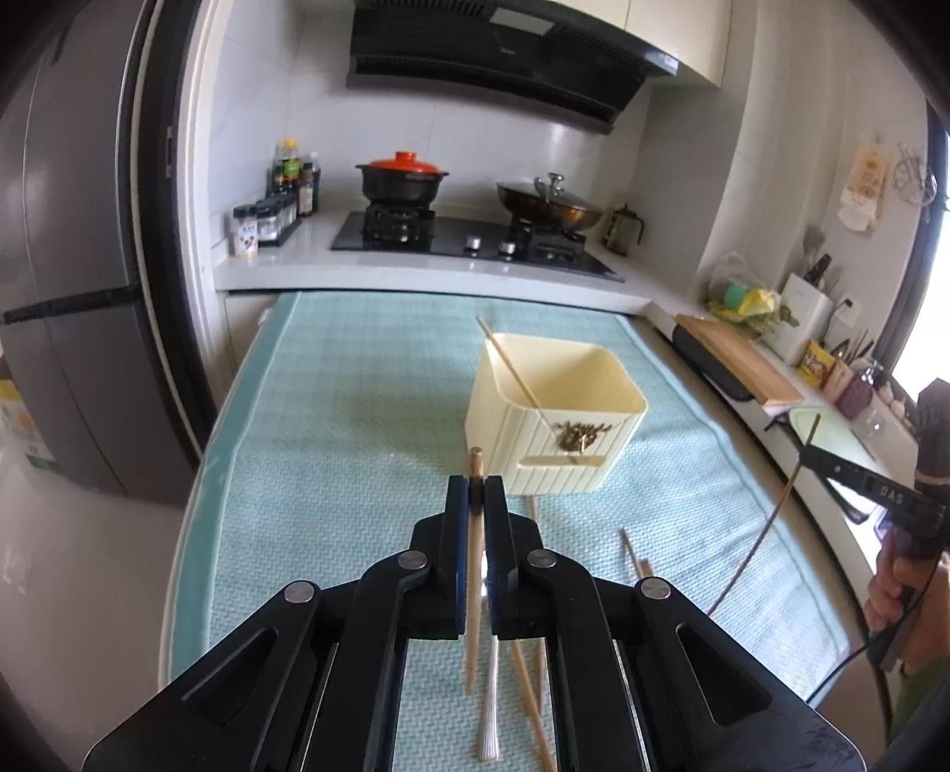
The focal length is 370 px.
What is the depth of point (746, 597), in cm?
29.5
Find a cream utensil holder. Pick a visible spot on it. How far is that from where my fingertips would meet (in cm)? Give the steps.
Where the fingertips would meet: pixel (471, 488), depth ~ 13.1 cm
Cream utensil holder: pixel (585, 392), depth ~ 43.8 cm
Ahead = object depth - fingertip depth = 43.8 - 13.1 = 30.7 cm
Right of the fingertips ~ 14.0 cm
Down from the fingertips ~ -3.5 cm
Distance = sqrt(ahead**2 + right**2 + down**2) = sqrt(30.7**2 + 14.0**2 + (-3.5)**2) = 33.9 cm
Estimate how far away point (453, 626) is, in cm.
6.4
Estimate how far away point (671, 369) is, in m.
0.693
